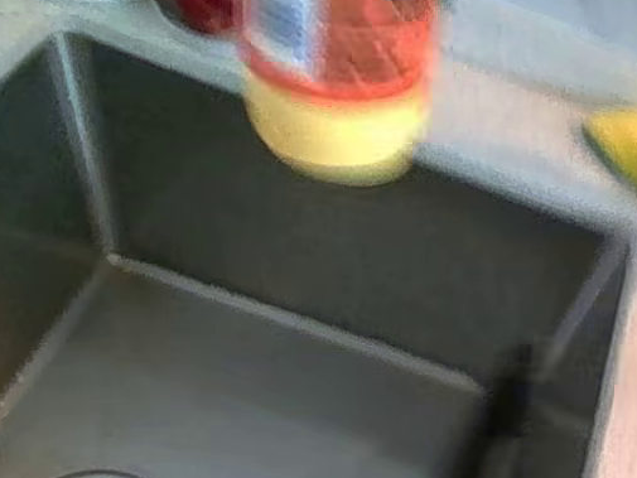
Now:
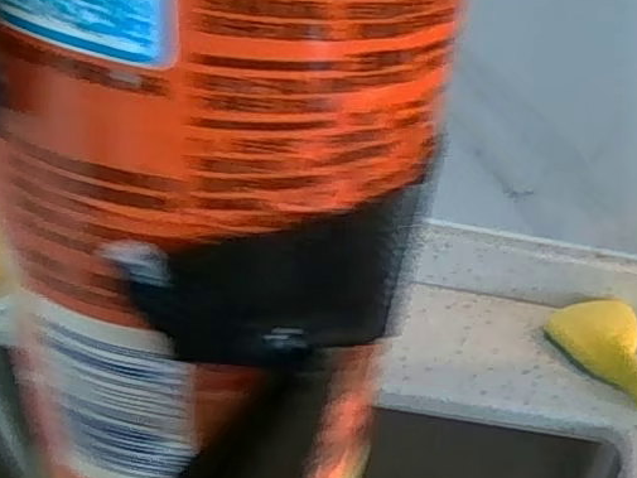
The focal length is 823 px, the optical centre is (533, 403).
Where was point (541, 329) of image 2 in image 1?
[580, 125]
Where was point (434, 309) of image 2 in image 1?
[486, 87]
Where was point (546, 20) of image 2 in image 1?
out of view
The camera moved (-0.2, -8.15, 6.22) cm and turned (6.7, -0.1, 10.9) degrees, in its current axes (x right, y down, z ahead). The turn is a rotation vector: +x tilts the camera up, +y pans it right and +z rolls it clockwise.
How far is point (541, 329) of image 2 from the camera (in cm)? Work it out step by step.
In image 1: (580, 125)
Lens distortion: small
With the camera's turn undone = (580, 125) rotated by (-6.7, 0.1, -10.9) degrees = (537, 224)
Disparity in y = 224 - 329 = -105 px
Pixels from centre = 224 - 403 = -179 px
Depth = (focal length · move down - pixels from centre · move ahead) / disparity = (823 · (-8.15) - (-179) · 6.22) / (-105) = (-6707.45 - (-1113.38)) / (-105) = -5594.07 / (-105) = 53.3 cm
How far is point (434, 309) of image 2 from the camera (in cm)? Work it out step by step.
In image 1: (486, 87)
Lens distortion: small
With the camera's turn undone = (486, 87) rotated by (-6.7, 0.1, -10.9) degrees = (441, 206)
Disparity in y = 206 - 309 = -103 px
Pixels from centre = 206 - 403 = -197 px
Depth = (focal length · move down - pixels from centre · move ahead) / disparity = (823 · (-8.15) - (-197) · 6.22) / (-103) = (-6707.45 - (-1225.34)) / (-103) = -5482.11 / (-103) = 53.2 cm
